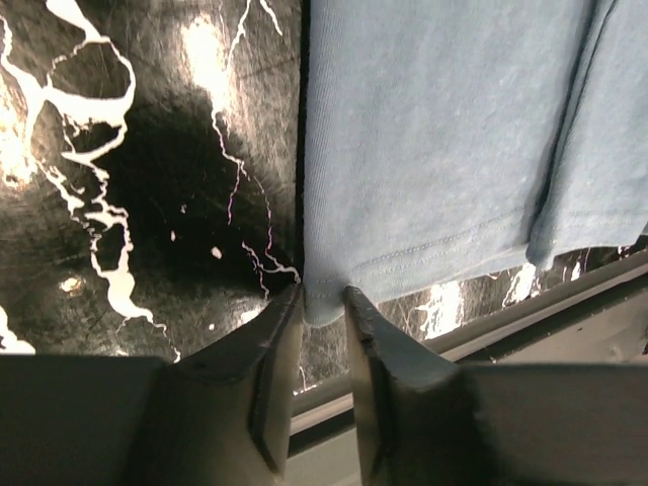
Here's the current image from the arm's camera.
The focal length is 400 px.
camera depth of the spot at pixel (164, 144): 0.11 metres
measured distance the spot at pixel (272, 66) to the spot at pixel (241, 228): 0.05 metres
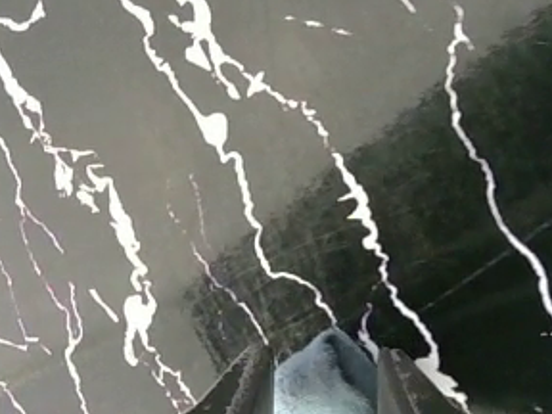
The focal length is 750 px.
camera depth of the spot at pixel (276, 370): 0.17 metres
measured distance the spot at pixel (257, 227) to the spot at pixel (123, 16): 0.06 metres
